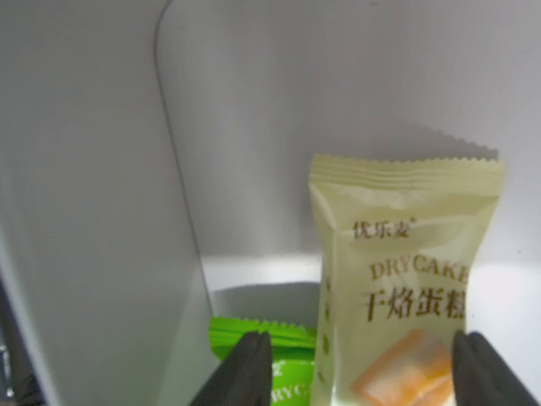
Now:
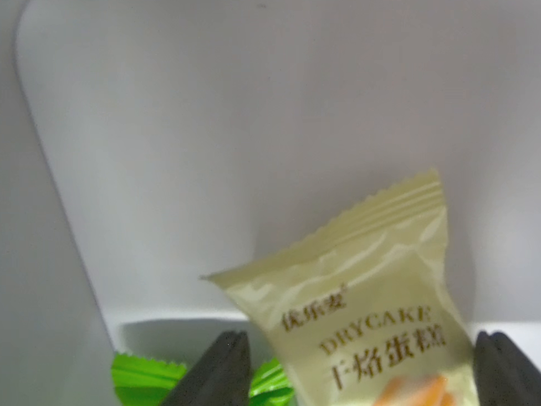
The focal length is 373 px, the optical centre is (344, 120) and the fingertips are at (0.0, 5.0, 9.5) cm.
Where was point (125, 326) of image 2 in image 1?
[222, 292]
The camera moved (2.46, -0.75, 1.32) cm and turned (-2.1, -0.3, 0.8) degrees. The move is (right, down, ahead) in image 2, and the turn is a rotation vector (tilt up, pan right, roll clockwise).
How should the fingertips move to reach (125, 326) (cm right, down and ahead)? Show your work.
In image 1: (222, 292)
Lens distortion: small
With the camera's turn undone = (222, 292) rotated by (2.1, 0.3, -0.8) degrees = (228, 277)
Parallax in x = 228 - 125 = 103 px
Pixels from centre = 228 - 344 = -116 px
Depth = (focal length * move right - pixels from centre * move ahead) / parallax = (373 * 2.46 - (-116) * 1.32) / 103 = (917.58 - (-153.12)) / 103 = 1070.7 / 103 = 10.4 cm
Right of the camera: about -6.1 cm
Down from the camera: about 5.4 cm
Offset = (right, down, depth) - fingertips = (-6.1, 5.4, 10.4) - (0.0, 5.0, 9.5) = (-6.1, 0.4, 0.9) cm
Is that point where the fingertips would close? no
